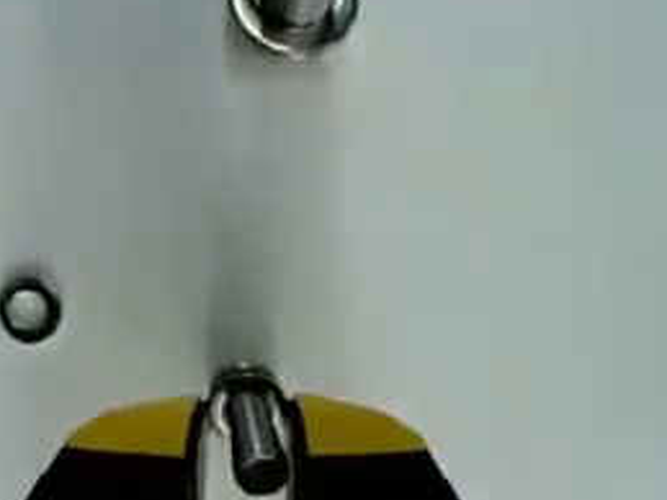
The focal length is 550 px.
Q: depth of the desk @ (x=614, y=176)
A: Around 173 millimetres
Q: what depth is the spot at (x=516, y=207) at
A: Around 163 millimetres
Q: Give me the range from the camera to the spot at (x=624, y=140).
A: Around 174 millimetres
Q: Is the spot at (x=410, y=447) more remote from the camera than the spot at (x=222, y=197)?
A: No
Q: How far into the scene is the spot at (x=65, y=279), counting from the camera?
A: Around 134 millimetres
